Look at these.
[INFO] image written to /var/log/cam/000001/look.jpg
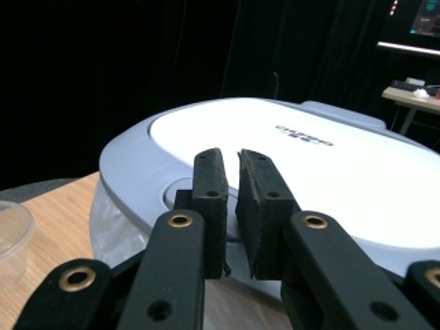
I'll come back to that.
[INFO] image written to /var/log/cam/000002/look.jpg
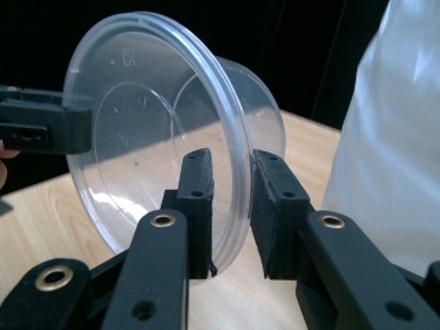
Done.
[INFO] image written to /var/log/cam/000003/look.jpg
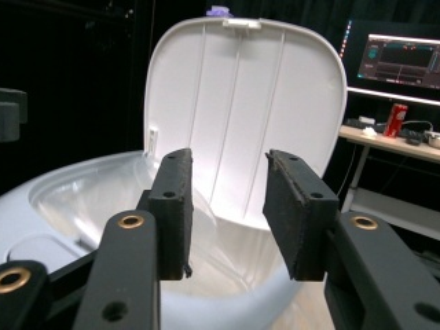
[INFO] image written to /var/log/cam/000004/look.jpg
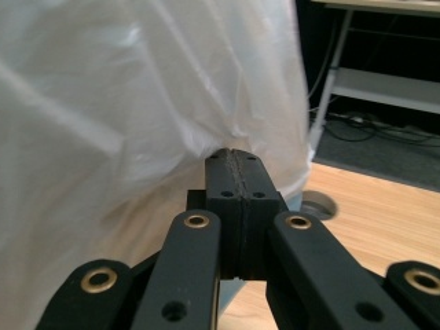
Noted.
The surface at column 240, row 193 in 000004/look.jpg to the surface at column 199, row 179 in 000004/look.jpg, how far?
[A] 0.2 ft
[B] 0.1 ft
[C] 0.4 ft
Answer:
A
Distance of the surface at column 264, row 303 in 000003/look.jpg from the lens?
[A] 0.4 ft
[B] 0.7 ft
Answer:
A
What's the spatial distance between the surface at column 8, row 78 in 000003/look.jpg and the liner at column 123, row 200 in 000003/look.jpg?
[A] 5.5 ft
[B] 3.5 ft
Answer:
B
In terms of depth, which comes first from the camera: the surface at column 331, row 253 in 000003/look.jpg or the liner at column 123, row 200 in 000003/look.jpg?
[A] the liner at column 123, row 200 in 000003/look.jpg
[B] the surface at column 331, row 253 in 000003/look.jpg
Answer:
B
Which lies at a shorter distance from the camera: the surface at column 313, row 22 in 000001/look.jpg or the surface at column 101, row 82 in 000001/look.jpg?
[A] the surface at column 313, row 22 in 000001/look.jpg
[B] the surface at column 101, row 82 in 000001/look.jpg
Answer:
B
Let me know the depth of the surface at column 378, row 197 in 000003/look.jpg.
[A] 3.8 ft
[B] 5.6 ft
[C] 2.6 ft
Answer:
B
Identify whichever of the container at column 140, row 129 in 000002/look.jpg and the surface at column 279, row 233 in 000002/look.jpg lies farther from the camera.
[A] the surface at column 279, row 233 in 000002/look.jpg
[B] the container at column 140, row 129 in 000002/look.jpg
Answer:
B
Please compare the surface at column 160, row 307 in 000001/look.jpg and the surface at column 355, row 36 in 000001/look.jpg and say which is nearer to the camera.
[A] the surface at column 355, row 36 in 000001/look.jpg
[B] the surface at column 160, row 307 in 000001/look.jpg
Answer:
B
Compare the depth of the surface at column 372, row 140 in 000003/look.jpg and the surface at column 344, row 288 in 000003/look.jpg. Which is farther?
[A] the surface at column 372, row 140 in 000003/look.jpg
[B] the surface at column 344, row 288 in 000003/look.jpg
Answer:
A
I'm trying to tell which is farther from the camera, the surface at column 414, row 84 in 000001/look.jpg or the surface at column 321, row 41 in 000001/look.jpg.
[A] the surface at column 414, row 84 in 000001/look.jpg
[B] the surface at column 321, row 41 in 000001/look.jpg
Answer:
B
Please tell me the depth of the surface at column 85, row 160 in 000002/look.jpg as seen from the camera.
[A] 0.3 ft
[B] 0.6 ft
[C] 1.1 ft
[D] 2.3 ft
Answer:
B
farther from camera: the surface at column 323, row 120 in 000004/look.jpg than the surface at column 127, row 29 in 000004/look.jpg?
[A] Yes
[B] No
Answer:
A
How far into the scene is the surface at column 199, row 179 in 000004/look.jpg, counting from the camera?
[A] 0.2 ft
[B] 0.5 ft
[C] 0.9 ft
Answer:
B
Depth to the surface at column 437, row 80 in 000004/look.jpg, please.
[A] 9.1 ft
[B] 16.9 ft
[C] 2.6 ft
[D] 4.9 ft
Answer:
D
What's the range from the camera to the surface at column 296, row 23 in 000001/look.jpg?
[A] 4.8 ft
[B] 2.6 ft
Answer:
A
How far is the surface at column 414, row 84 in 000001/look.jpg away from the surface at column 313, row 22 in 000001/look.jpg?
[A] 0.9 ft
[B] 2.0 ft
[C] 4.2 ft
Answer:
B
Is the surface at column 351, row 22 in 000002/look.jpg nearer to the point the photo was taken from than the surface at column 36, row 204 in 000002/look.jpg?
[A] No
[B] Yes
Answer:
A
